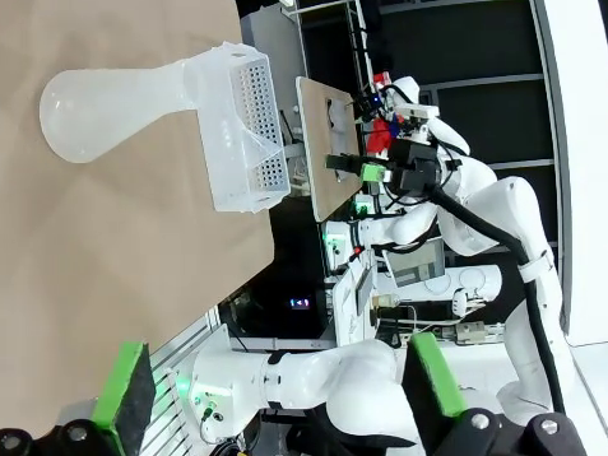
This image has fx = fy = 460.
<question>Out of the spot at pixel (310,73) and the spot at pixel (156,316), which one is the farther away?</question>
<answer>The spot at pixel (310,73) is more distant.</answer>
<question>Can you tell how far the spot at pixel (562,259) is from the camera? I need it in centimeters.</question>
<answer>Close to 433.9 cm.</answer>
<question>Tell me how far into the scene the spot at pixel (143,150) sits, measured from the camera. I need it in centimeters.</question>
<answer>That's 58.6 cm.</answer>
<question>Check which of the spot at pixel (14,98) and the spot at pixel (585,384) is farther from the camera.</question>
<answer>The spot at pixel (585,384).</answer>
<question>Taking depth into account, what's the distance between the spot at pixel (143,150) and the spot at pixel (310,73)? I need it in centimeters.</question>
<answer>About 444.6 cm.</answer>
<question>please estimate depth for the spot at pixel (221,121)
I need it in centimeters.</question>
<answer>Looks like 78.0 cm.</answer>
